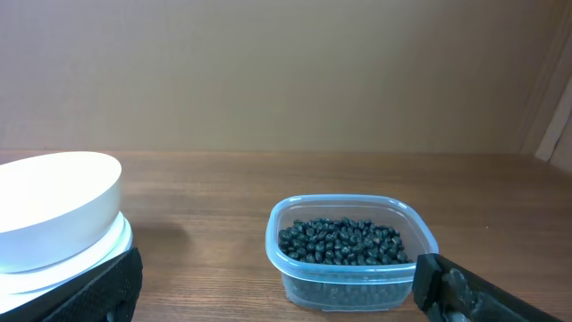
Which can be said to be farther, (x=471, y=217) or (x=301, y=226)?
(x=471, y=217)

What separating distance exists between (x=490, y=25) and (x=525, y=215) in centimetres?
34.4

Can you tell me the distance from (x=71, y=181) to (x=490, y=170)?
0.710 m

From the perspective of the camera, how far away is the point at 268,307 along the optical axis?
0.956 ft

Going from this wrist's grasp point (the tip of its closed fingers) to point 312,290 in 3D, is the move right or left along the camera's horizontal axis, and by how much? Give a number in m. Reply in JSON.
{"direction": "right", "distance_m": 0.027}

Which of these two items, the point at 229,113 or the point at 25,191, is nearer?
the point at 25,191

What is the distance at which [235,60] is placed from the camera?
0.558 m

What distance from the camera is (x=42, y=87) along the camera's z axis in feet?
1.923

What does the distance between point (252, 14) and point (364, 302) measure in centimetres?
48.9

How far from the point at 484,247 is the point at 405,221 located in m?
0.143

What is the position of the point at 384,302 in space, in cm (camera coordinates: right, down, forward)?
(9.3, 13.0, 26.4)

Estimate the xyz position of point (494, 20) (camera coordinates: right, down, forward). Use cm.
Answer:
(38.6, -25.6, 52.4)

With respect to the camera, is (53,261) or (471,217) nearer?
(53,261)

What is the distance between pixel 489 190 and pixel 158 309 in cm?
53.2

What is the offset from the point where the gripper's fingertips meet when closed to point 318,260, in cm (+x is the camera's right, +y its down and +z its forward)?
(3.5, 6.2, 18.5)

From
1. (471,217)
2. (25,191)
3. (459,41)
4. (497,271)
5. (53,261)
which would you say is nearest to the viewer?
(53,261)

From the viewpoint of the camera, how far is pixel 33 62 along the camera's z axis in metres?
0.566

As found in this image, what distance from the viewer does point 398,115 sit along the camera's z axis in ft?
1.968

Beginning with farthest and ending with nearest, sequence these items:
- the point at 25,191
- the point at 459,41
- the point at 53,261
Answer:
the point at 459,41, the point at 25,191, the point at 53,261

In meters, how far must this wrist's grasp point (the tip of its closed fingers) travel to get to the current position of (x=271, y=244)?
0.181

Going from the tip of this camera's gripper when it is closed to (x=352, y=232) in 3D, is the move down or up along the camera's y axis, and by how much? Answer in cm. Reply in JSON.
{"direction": "down", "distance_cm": 4.4}

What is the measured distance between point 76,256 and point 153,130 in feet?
1.231

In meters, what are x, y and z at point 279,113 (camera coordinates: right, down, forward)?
(-0.008, -0.098, 0.602)

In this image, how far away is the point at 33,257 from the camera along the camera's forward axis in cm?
26.3

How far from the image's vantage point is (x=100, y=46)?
55.0 centimetres

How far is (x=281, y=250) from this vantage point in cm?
28.6

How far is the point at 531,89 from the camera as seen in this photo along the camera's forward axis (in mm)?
576
